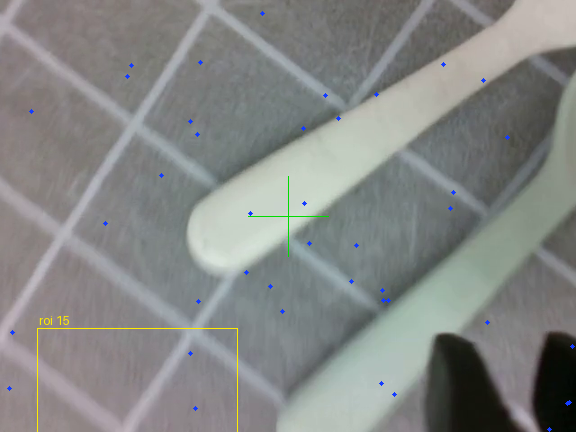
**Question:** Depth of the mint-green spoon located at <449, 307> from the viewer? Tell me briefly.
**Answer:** 15.1 centimeters.

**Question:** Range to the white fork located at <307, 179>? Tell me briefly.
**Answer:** Around 15.4 centimeters.

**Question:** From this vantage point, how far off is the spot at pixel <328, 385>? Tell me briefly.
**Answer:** Depth: 15.8 centimeters.

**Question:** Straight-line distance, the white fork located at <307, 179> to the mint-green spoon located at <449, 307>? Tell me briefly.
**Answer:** Estimated: 5.3 centimeters.

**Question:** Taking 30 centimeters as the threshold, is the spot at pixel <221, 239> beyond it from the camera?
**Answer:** Nope

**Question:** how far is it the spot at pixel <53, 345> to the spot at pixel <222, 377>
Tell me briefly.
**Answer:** Approximately 5.5 centimeters.

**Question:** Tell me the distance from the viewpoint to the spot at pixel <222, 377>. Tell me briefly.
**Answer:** The spot at pixel <222, 377> sits about 17.0 centimeters away.

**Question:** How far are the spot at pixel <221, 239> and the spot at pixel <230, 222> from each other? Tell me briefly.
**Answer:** ~0.6 centimeters

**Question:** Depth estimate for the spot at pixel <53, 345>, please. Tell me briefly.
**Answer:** I'd estimate 17.5 centimeters.

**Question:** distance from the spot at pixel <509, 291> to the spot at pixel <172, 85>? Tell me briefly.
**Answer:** About 11.6 centimeters.

